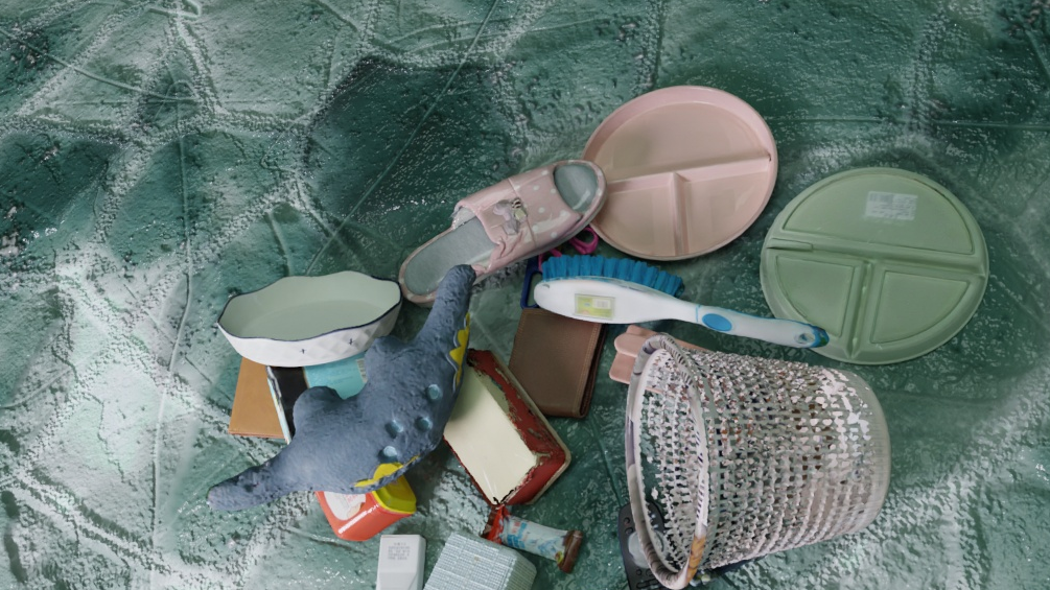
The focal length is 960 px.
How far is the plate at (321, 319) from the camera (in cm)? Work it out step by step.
Edges: (218, 326), (400, 309)
Actual size parallel to the image plane ~ 20.8 cm
Size in the image = sqrt((400 - 218)**2 + (326 - 309)**2) = 183 px
Depth = focal length * actual size / size in the image = 960 * 20.8 / 183 = 109.1 cm
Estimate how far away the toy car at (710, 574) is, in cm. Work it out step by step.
Edges: (689, 558), (755, 558)
Actual size parallel to the image plane ~ 6.5 cm
Size in the image = 755 - 689 = 66 px
Depth = focal length * actual size / size in the image = 960 * 6.5 / 66 = 94.5 cm
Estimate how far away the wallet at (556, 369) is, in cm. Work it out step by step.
Edges: (567, 317), (545, 415)
Actual size parallel to the image plane ~ 11.1 cm
Size in the image = sqrt((567 - 545)**2 + (415 - 317)**2) = 100 px
Depth = focal length * actual size / size in the image = 960 * 11.1 / 100 = 106.6 cm
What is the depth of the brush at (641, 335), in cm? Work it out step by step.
Edges: (611, 379), (692, 344)
Actual size parallel to the image plane ~ 9.2 cm
Size in the image = sqrt((692 - 611)**2 + (379 - 344)**2) = 88 px
Depth = focal length * actual size / size in the image = 960 * 9.2 / 88 = 100.4 cm
